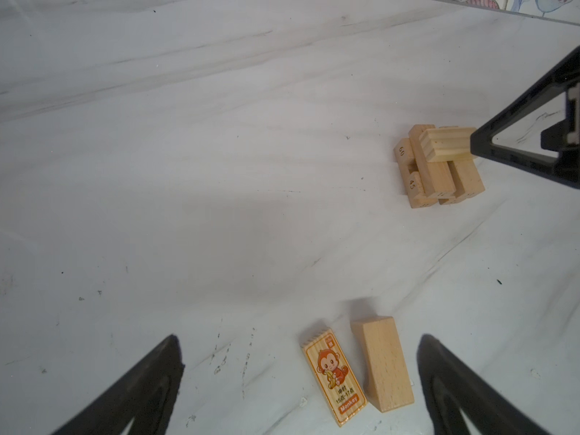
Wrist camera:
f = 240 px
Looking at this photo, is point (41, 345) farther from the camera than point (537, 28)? no
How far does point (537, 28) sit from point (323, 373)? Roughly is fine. 0.65 m
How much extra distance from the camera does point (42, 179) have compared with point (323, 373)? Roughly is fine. 0.04 m
